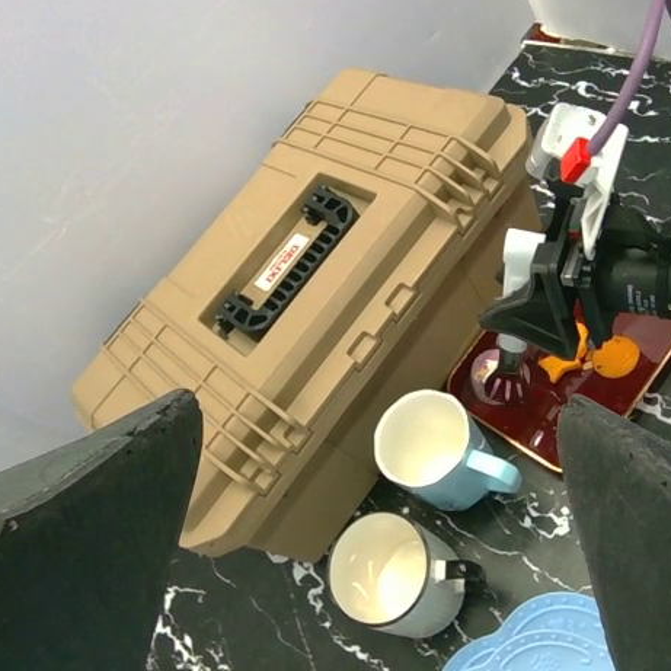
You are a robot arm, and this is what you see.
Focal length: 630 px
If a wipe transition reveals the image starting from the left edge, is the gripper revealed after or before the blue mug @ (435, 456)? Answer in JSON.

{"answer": "before"}

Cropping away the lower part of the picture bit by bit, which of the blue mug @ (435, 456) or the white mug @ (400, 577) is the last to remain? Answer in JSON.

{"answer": "the blue mug"}

